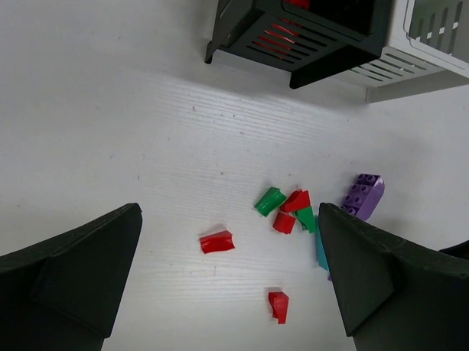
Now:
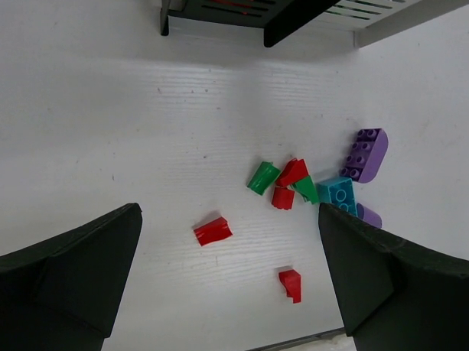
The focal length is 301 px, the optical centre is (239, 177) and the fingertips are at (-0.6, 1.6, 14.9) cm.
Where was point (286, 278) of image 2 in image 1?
[275, 299]
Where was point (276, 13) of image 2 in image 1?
[307, 63]
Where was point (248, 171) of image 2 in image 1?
[257, 193]
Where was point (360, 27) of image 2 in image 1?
[373, 86]
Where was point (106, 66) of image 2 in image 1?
[153, 80]
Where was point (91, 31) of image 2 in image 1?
[147, 49]
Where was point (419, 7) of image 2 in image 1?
[424, 79]
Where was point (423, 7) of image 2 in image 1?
[427, 80]
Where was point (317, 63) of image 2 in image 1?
[332, 109]
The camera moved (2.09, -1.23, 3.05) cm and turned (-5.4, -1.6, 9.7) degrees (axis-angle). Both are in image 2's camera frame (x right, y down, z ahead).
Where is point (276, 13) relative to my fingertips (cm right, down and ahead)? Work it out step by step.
In image 1: (307, 63)
Lens distortion: small
Without the rotation = (307, 63) rotated by (5.4, 1.6, -9.7) degrees = (295, 17)
Disparity in x = 295 - 276 = 19 px
Pixels from centre = 295 - 239 = 56 px
Depth = (focal length * move right - pixels from centre * move ahead) / disparity = (301 * 2.09 - 56 * 3.05) / 19 = (629.09 - 170.8) / 19 = 458.29 / 19 = 24.1 cm
Right of the camera: about 3.0 cm
Down from the camera: about -13.3 cm
From the fingertips = (right, down, depth) - fingertips = (3.0, -13.3, 24.1) - (-0.6, 1.6, 14.9) = (3.6, -14.9, 9.2) cm
If I closed now, would that point be between the fingertips? no
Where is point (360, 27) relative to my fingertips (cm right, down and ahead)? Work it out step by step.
In image 1: (373, 86)
Lens distortion: small
Without the rotation = (373, 86) rotated by (5.4, 1.6, -9.7) degrees = (368, 29)
Disparity in x = 368 - 360 = 8 px, too small to triangulate
Estimated depth: about 30.8 cm
Right of the camera: about 12.6 cm
Down from the camera: about -15.5 cm
From the fingertips = (right, down, depth) - fingertips = (12.6, -15.5, 30.8) - (-0.6, 1.6, 14.9) = (13.2, -17.1, 15.9) cm
If I closed now, would that point be between the fingertips? no
